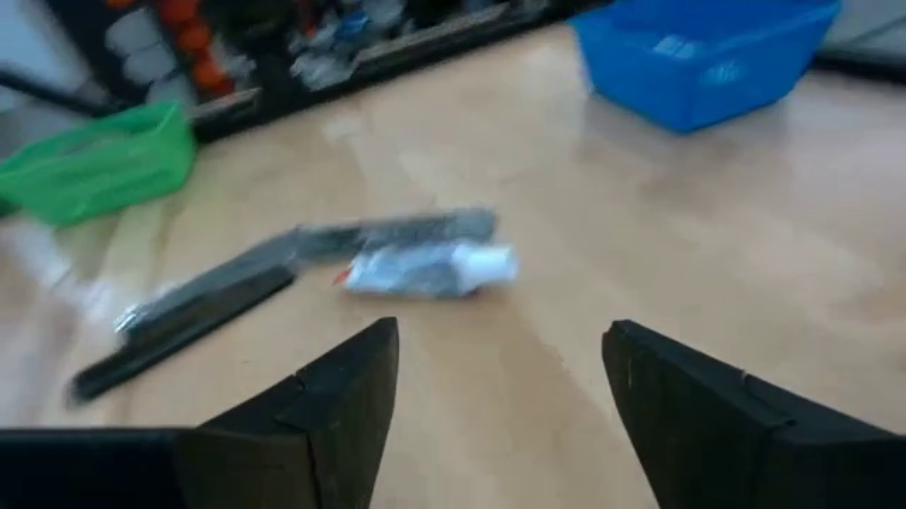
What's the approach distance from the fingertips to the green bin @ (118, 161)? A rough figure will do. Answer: 31 cm.
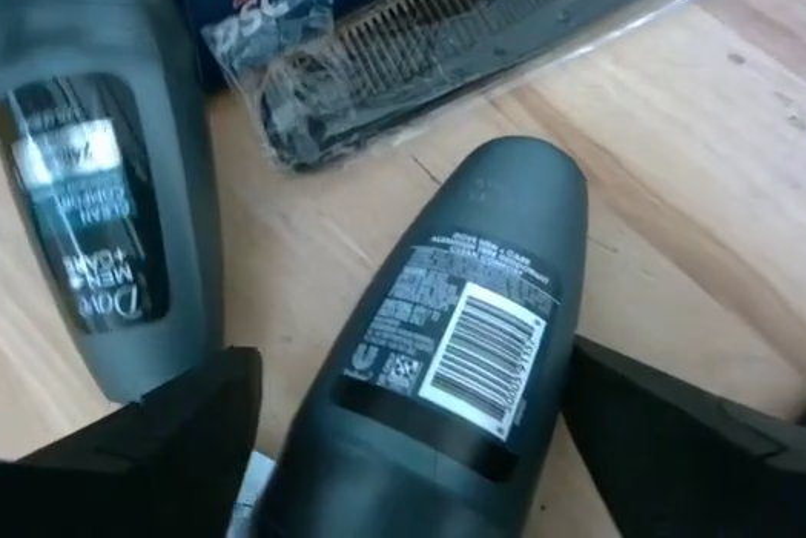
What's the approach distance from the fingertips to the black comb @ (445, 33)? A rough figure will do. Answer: 2 cm.
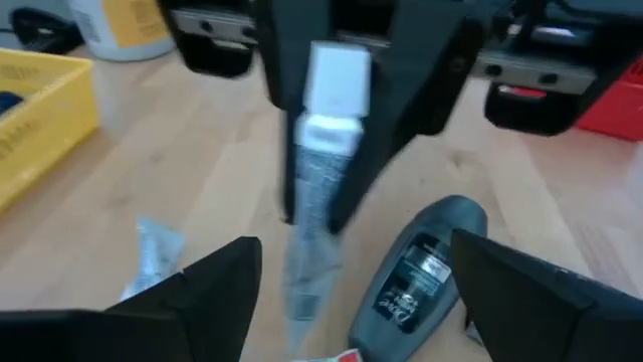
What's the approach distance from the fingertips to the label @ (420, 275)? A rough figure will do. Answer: 5 cm.
